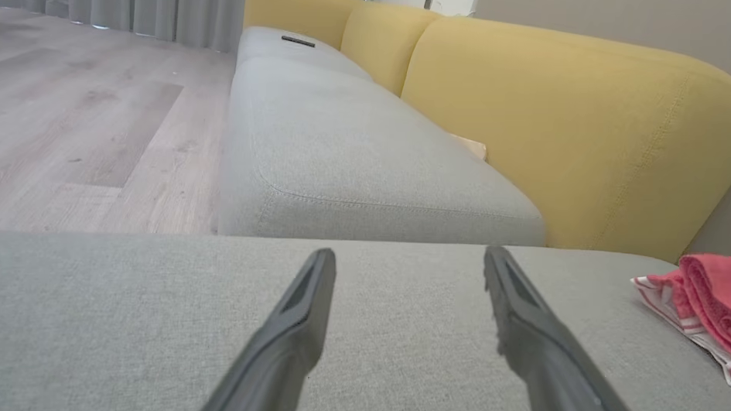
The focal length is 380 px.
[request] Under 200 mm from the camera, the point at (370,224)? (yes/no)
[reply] no
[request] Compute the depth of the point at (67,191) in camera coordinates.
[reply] 992 mm
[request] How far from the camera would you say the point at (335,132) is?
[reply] 708 mm
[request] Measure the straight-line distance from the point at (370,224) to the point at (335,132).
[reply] 231 mm
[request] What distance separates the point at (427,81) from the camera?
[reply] 1382 mm
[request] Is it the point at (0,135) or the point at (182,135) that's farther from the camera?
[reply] the point at (182,135)
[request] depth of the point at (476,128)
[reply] 1040 mm
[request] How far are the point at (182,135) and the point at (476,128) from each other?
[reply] 1087 mm
